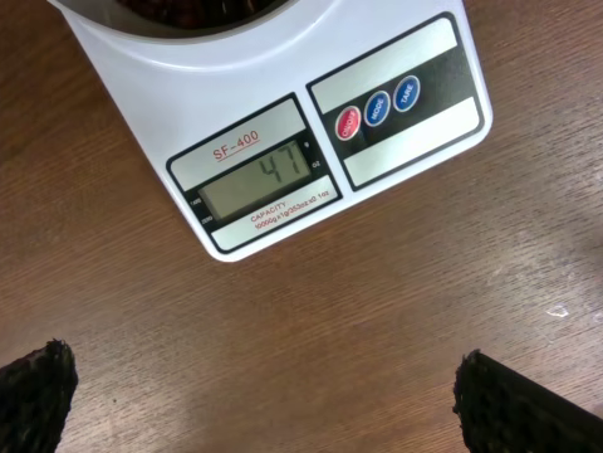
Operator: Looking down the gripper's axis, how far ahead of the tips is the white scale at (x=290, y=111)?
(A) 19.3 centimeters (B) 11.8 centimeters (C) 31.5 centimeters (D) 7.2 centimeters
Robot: (B)
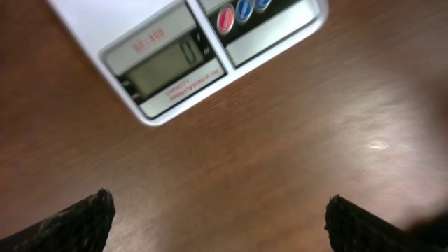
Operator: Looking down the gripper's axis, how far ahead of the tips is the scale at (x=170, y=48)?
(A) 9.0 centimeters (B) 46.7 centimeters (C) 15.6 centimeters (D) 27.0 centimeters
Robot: (A)
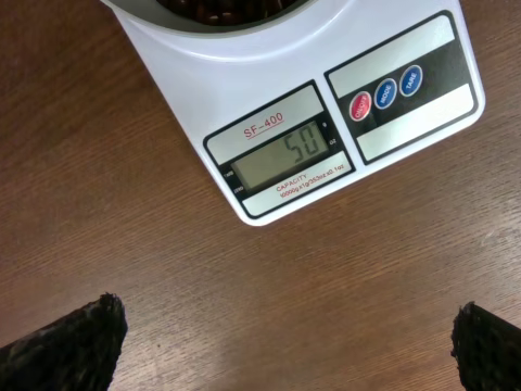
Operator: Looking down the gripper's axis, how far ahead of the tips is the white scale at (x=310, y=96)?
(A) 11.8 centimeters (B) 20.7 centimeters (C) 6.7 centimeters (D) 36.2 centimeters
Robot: (A)
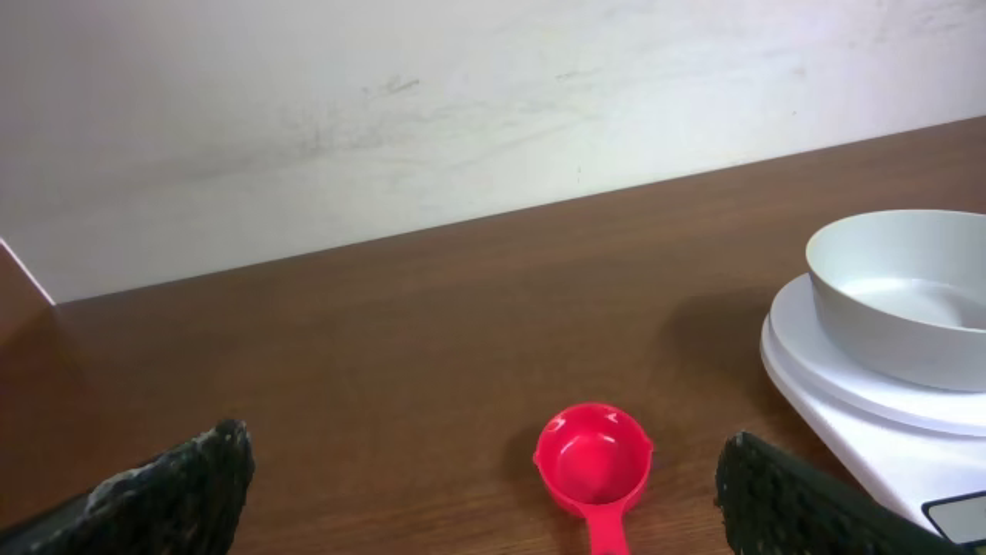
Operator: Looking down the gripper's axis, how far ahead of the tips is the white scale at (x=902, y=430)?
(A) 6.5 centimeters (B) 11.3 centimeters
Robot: (B)
